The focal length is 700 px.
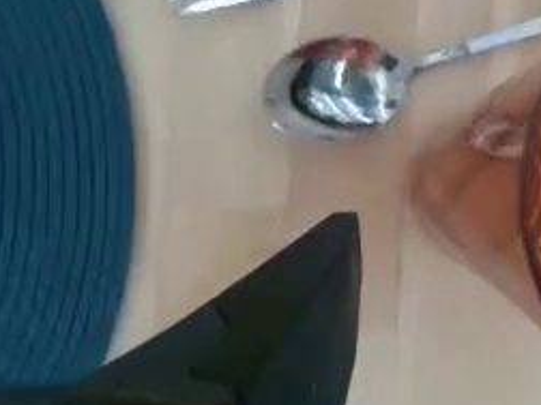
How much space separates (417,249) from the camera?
251 mm

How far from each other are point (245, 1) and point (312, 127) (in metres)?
0.052

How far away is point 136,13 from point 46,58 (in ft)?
0.103

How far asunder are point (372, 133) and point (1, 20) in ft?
0.414

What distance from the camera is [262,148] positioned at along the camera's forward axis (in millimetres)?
246

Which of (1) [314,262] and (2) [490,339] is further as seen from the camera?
(2) [490,339]

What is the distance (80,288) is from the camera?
0.245 meters

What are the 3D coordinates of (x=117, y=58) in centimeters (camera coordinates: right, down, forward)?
(-4.9, -4.8, 24.0)

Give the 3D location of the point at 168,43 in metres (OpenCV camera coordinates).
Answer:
(-0.033, -0.054, 0.242)

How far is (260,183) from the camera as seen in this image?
246 mm

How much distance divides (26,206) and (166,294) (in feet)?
0.170

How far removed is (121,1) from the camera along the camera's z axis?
0.240 m

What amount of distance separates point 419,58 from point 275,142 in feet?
0.197

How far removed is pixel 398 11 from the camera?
0.804 feet

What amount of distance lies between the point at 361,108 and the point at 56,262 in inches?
4.32

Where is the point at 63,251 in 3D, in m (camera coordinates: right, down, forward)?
(-0.064, 0.015, 0.243)

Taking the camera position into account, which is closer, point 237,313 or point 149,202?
point 237,313

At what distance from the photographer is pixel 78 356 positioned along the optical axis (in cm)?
24.6

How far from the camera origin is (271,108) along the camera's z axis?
238 millimetres

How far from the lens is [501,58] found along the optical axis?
24.8cm

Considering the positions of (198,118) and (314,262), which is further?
(198,118)
